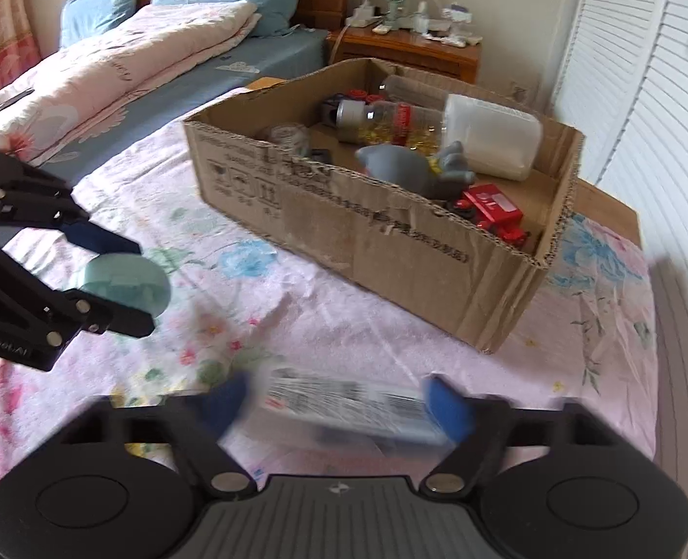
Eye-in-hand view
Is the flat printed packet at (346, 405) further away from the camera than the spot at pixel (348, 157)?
No
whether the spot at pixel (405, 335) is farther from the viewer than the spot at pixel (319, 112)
No
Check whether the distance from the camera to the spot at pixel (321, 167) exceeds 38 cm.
No
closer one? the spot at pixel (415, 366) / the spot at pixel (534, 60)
The spot at pixel (415, 366)
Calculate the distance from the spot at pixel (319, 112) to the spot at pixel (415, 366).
Approx. 27.5 cm
